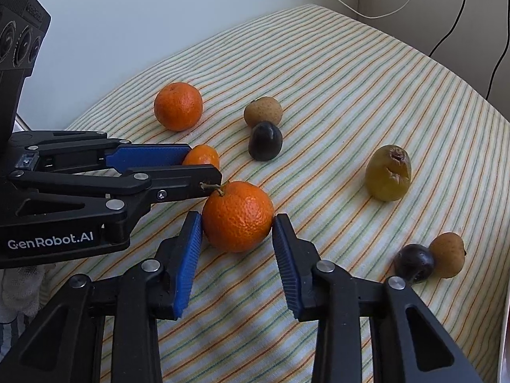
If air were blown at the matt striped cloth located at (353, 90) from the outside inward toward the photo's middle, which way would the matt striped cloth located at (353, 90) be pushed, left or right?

left

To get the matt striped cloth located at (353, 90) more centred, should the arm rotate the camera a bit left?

no

